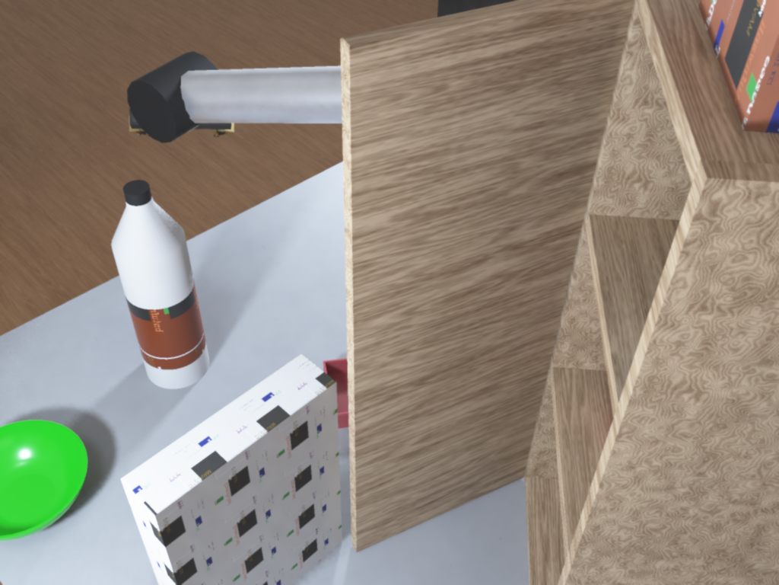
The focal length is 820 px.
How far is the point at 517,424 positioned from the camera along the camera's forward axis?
94.8cm

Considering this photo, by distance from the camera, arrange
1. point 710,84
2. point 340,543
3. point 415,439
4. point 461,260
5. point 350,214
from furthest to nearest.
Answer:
point 340,543 → point 415,439 → point 461,260 → point 350,214 → point 710,84

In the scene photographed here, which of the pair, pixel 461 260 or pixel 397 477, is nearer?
pixel 461 260

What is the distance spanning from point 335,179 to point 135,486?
2.953 ft

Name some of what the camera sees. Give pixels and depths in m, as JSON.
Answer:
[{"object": "box", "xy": [246, 487], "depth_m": 0.754}]

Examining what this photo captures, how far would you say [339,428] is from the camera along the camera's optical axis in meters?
1.097

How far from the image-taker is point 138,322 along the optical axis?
1.059 m

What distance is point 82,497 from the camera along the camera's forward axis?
3.323 ft

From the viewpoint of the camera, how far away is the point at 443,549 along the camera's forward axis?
0.972 metres

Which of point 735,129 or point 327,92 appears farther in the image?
point 327,92

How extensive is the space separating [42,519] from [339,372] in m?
0.419

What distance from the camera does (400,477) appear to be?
0.902 meters

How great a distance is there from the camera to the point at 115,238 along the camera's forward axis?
99.3 cm

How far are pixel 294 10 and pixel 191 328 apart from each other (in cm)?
305.3

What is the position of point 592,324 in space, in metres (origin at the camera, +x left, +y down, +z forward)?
(-0.207, 0.033, 0.837)

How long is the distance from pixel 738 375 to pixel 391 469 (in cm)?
43.8

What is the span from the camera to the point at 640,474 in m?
0.610

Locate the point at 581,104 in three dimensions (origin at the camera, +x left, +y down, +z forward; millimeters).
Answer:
(-154, -150, 658)
